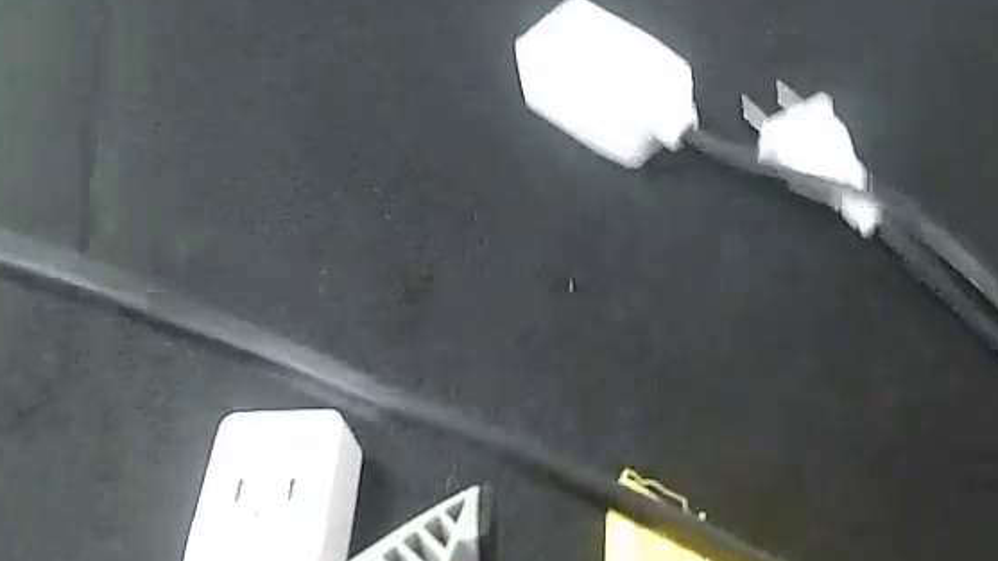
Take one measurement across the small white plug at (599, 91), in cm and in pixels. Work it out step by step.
Actual size ~ 3.9 cm
Opposite edges: (573, 135), (639, 28)
Size in the image = sqrt((639 - 573)**2 + (135 - 28)**2) = 126 px
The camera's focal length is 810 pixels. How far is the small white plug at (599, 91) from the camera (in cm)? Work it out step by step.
Distance from the camera = focal length * actual size / size in the image = 810 * 3.9 / 126 = 25.1 cm
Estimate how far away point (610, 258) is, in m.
0.234
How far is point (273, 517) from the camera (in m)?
0.180
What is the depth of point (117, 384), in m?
0.221
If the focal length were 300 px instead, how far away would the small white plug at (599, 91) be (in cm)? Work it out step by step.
Distance from the camera = focal length * actual size / size in the image = 300 * 3.9 / 126 = 9.3 cm
